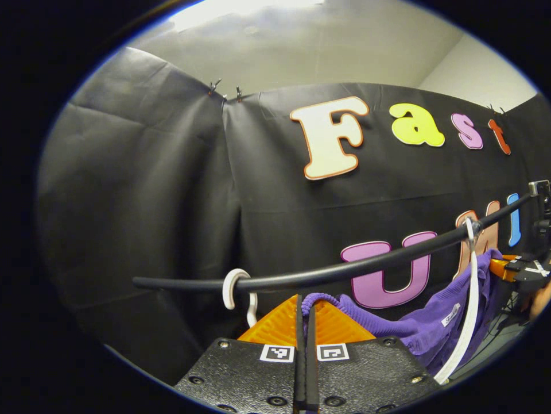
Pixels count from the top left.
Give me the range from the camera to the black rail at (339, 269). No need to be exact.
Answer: I'd estimate 13 cm.
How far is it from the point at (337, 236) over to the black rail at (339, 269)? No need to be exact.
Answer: Just about 36 cm.
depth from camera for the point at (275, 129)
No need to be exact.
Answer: Roughly 57 cm.
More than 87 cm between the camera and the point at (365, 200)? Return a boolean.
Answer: false
